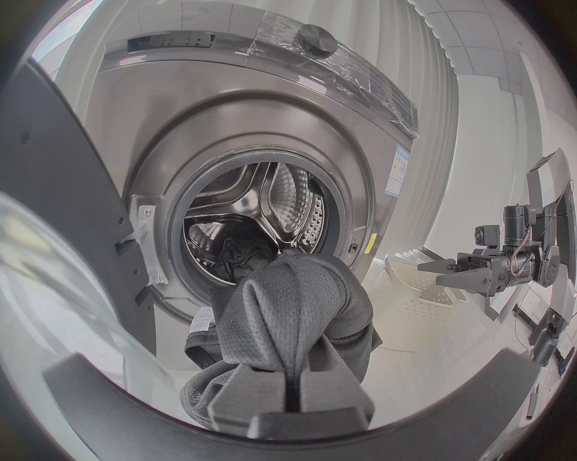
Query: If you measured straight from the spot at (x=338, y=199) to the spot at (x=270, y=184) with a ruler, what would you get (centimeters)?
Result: 28.9
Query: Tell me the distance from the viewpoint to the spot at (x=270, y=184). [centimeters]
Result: 49.3
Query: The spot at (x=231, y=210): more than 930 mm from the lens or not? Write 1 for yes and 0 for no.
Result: 0
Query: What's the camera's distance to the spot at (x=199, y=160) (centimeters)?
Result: 16.4
